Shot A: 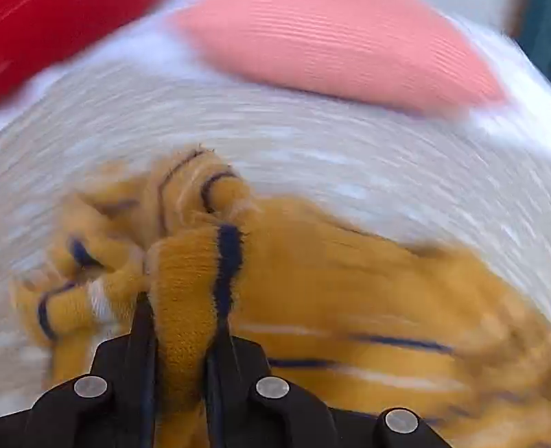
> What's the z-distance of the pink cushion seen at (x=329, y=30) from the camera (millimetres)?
442
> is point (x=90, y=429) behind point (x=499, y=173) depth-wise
no
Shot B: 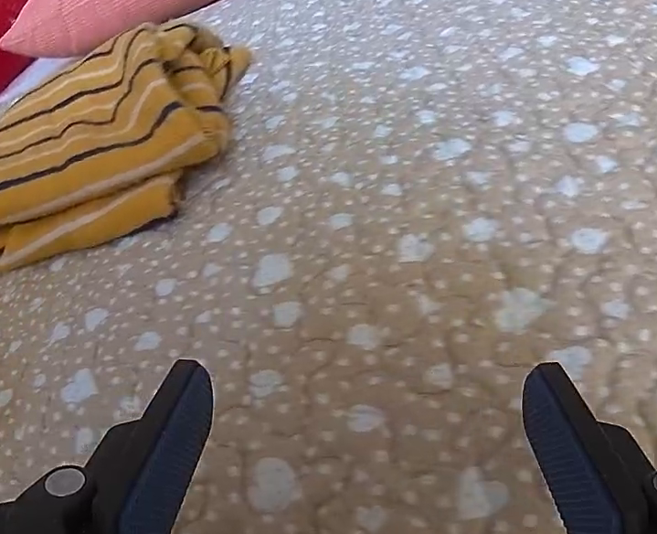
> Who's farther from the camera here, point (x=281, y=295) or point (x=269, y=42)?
point (x=269, y=42)
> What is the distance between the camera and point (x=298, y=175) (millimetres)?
282
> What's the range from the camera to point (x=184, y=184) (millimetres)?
311
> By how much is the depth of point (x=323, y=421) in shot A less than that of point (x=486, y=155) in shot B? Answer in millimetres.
161
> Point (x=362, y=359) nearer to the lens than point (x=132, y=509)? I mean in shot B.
no
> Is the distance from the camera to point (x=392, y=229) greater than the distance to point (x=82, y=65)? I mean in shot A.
no
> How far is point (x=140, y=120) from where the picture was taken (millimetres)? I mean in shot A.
413
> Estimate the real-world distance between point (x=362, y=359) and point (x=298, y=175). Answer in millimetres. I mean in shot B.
129
